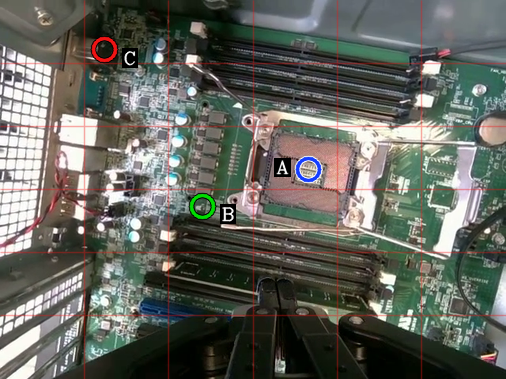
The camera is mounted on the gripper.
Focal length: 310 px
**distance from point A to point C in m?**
~0.156 meters.

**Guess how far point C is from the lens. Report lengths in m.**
~0.201 meters.

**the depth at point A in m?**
~0.214 meters.

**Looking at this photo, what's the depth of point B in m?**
~0.222 meters.

